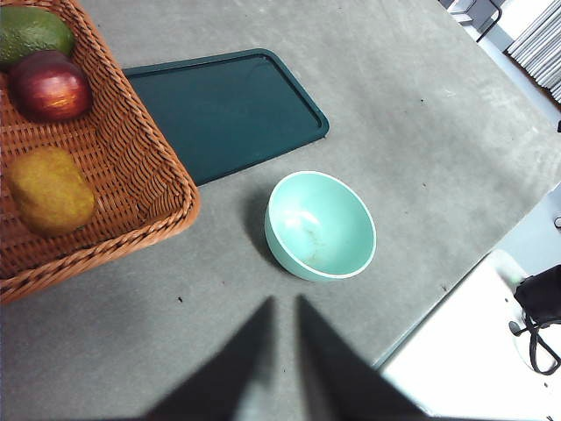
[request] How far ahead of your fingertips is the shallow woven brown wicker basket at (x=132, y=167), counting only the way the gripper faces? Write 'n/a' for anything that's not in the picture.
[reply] 9.9 inches
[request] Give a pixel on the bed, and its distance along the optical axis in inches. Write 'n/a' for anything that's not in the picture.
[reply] n/a
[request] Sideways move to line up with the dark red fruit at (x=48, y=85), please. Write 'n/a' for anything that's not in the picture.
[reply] left 7.9 inches
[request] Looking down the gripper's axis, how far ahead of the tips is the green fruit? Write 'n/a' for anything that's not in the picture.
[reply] 11.2 inches
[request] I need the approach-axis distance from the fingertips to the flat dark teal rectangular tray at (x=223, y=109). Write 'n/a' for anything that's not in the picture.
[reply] 15.6 inches
